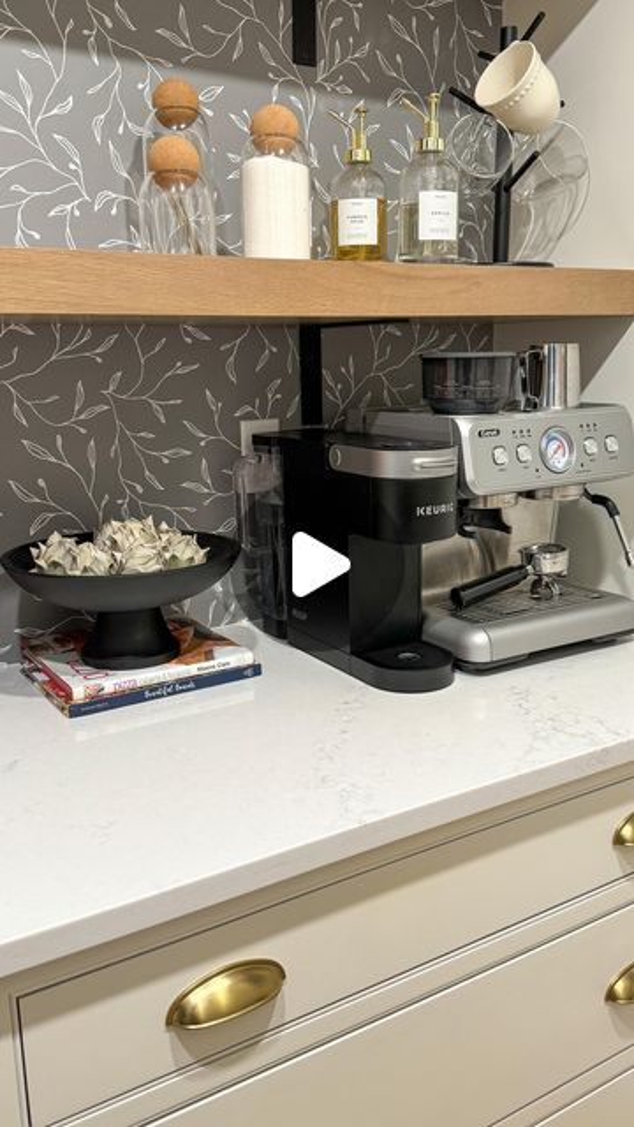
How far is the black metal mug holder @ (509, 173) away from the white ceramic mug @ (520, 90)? approx. 0.23 meters
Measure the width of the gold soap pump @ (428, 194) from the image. approx. 0.07 meters
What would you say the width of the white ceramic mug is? approx. 0.10 meters
